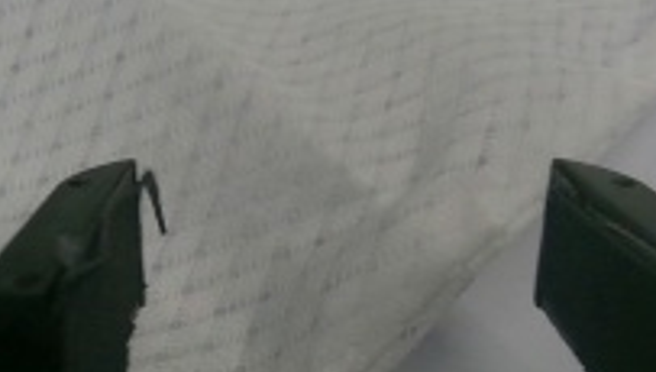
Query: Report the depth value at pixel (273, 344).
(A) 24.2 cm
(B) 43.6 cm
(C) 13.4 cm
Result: (C) 13.4 cm
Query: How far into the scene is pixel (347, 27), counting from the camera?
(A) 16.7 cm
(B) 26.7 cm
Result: (A) 16.7 cm
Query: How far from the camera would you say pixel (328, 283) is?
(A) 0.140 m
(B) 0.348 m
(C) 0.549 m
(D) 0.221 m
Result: (A) 0.140 m
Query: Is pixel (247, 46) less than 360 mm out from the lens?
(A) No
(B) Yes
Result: (B) Yes
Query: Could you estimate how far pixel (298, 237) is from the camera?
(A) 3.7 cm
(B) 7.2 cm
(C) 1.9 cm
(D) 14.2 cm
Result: (D) 14.2 cm
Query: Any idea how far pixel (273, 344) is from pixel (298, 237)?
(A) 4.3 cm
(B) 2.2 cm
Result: (B) 2.2 cm
